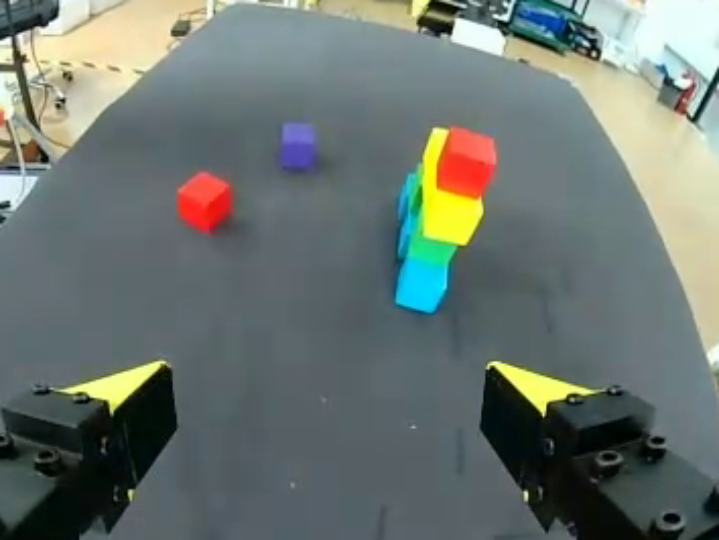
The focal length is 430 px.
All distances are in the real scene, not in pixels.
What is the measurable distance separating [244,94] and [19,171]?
81.5 centimetres

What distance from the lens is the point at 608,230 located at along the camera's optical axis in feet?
1.397

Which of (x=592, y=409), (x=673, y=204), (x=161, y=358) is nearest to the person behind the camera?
(x=592, y=409)

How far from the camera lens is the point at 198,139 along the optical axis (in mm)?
391

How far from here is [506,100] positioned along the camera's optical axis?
22.98 inches

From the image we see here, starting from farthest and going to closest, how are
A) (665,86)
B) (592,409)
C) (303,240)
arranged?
(665,86) > (303,240) > (592,409)

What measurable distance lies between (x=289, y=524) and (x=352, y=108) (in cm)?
42.8

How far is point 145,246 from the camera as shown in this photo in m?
0.299

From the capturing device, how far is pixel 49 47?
194.6cm

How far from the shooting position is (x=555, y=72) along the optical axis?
2.968 m

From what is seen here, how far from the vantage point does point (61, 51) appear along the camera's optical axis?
193.6 cm

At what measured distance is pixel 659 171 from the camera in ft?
7.376

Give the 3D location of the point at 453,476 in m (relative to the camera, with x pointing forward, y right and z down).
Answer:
(0.238, 0.058, 0.128)

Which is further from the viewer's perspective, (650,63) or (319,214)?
(650,63)

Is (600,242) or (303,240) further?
(600,242)

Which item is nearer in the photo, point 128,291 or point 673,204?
point 128,291

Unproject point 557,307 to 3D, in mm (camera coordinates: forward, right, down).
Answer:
(341, 169, 36)

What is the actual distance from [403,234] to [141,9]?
3.276m

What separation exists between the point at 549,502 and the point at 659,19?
5404 millimetres

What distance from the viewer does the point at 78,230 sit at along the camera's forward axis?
29.2 centimetres

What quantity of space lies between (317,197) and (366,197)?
4.4cm

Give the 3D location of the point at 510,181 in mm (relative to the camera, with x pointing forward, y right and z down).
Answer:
(445, 167, -94)

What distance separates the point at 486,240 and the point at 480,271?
0.039m
